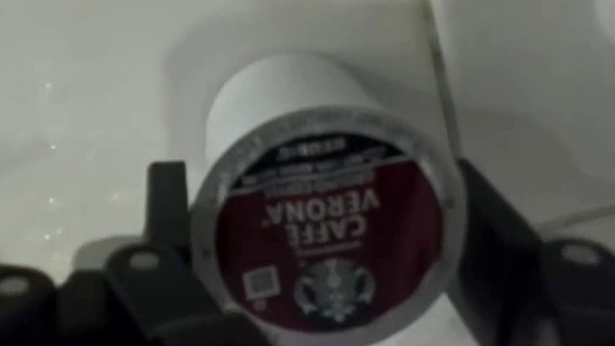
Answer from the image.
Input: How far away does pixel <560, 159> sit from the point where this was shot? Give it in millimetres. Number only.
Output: 209
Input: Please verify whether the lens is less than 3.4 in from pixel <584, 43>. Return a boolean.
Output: False
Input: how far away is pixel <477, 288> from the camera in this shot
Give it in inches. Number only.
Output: 6.0
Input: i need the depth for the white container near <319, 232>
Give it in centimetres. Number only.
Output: 15.2
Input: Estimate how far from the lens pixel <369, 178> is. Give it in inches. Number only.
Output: 5.9
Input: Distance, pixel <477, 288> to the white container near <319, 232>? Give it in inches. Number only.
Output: 1.1
